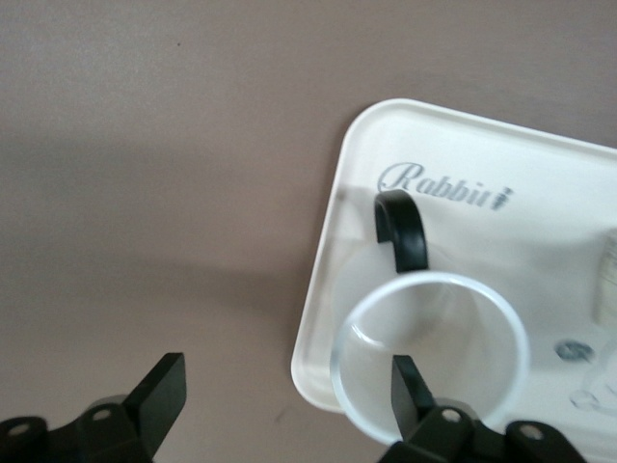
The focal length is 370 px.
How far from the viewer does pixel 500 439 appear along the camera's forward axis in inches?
3.99

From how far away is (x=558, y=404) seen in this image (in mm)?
280

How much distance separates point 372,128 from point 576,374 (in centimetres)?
23.5

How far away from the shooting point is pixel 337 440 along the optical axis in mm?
294

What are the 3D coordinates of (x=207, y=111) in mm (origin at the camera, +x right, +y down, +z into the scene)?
(-65, -78, 235)

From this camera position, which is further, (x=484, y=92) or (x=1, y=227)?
(x=1, y=227)

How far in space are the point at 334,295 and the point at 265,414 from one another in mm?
117

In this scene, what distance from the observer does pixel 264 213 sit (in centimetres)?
25.0

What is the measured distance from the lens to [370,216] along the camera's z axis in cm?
24.5

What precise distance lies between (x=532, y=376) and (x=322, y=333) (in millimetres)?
161

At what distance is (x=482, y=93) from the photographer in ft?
0.76

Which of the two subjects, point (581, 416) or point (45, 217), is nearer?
point (45, 217)

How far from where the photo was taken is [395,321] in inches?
10.32

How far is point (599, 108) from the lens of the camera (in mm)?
231

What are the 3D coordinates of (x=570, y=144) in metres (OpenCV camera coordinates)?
(0.159, -0.056, 0.228)

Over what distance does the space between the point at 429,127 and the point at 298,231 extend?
0.11 metres

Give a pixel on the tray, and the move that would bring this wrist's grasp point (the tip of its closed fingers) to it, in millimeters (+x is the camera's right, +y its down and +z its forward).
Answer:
(463, 146), offset (105, -118, 68)
